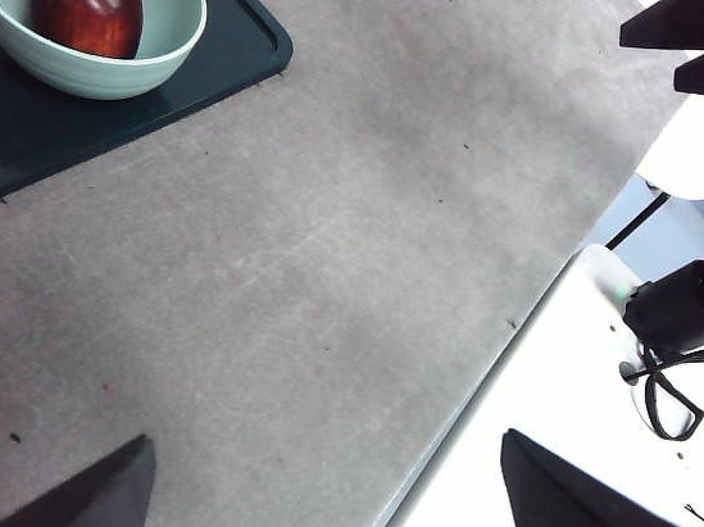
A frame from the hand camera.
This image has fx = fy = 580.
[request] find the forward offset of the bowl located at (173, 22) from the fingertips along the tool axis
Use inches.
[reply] Still 11.2in.
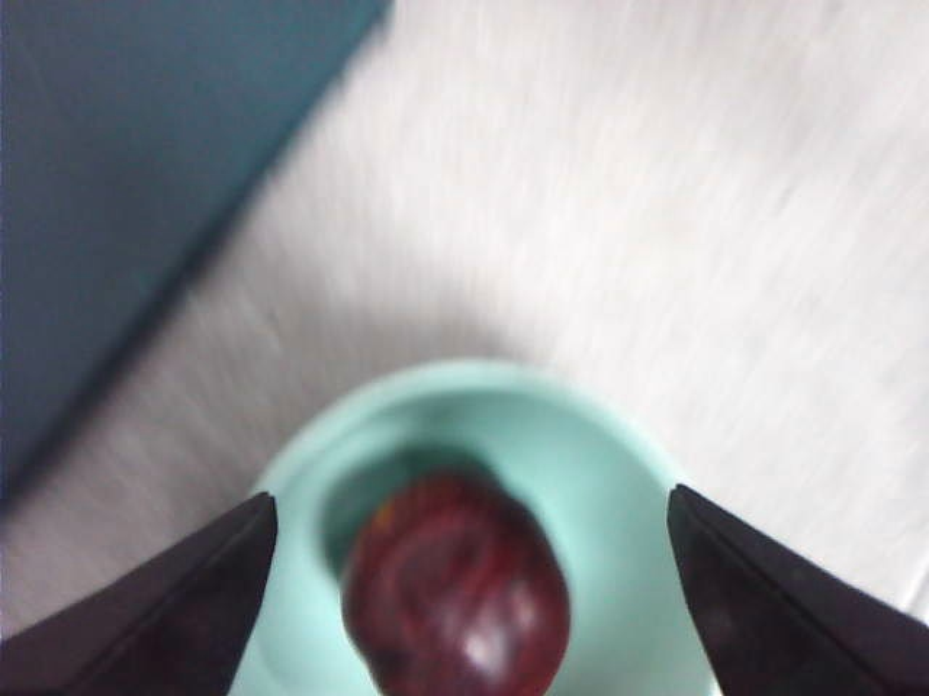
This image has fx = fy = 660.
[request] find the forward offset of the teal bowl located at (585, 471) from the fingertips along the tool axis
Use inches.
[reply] Still 2.5in.
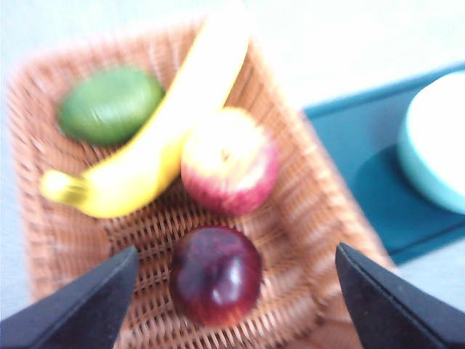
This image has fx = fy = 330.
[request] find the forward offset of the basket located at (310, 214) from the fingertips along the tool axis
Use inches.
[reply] Still 4.2in.
